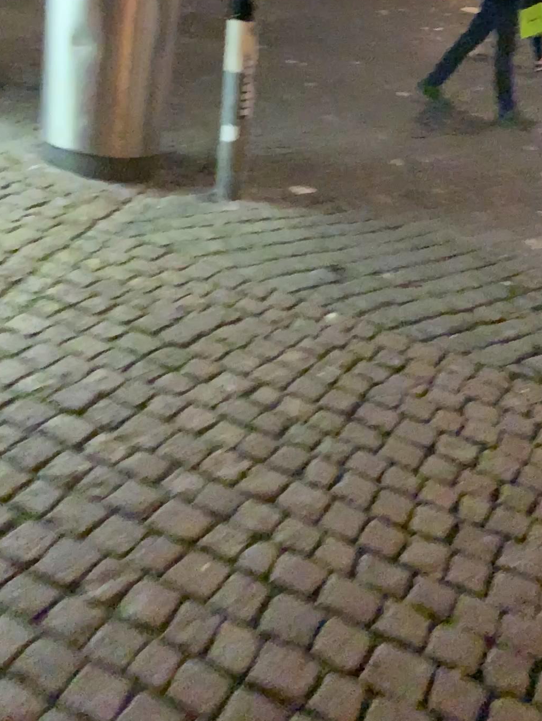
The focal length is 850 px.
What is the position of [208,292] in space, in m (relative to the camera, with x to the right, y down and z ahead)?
(-0.21, -0.22, 2.80)

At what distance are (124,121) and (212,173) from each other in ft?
1.53

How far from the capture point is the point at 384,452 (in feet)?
7.16

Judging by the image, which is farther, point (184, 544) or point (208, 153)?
point (208, 153)

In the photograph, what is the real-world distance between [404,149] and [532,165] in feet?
2.52

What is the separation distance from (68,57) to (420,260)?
158 cm

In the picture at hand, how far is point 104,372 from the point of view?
2296 mm

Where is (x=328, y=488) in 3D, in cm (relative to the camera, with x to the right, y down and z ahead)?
(14, 30, 202)

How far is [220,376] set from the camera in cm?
236

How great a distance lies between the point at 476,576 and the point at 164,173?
250 cm

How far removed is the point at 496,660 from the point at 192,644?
57 centimetres

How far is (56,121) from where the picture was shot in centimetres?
336

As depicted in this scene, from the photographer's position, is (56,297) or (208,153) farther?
(208,153)

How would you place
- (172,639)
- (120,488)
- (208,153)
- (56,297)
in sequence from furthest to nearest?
1. (208,153)
2. (56,297)
3. (120,488)
4. (172,639)

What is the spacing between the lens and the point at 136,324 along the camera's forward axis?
2.54m

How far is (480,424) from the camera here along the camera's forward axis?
7.73ft

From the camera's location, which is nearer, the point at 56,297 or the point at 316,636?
the point at 316,636

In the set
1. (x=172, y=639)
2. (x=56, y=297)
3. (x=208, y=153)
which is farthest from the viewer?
(x=208, y=153)

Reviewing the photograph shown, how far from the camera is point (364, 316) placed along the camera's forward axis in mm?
2827

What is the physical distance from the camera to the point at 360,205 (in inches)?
152

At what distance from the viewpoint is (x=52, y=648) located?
4.99ft

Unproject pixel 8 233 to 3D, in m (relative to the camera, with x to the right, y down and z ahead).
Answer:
(-0.90, -0.44, 2.94)

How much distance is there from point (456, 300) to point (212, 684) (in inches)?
74.9
